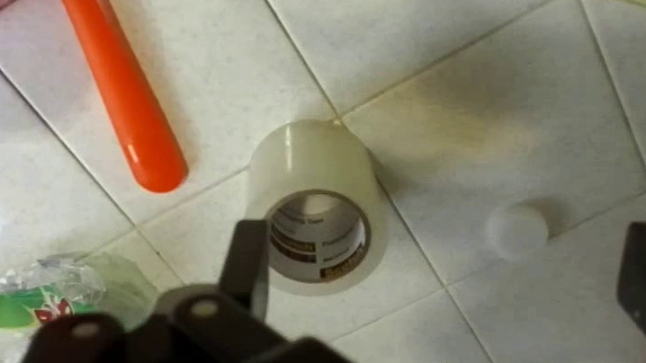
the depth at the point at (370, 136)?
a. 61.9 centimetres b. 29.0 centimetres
b. 29.0 centimetres

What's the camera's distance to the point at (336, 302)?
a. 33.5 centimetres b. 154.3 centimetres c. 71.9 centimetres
a. 33.5 centimetres

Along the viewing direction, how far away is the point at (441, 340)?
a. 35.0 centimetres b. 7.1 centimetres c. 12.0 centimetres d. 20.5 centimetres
a. 35.0 centimetres

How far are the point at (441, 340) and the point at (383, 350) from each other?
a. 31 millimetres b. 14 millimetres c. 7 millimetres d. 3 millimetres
a. 31 millimetres

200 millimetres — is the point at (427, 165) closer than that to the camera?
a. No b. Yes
a. No

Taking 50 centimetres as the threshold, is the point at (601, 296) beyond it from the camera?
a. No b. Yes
a. No

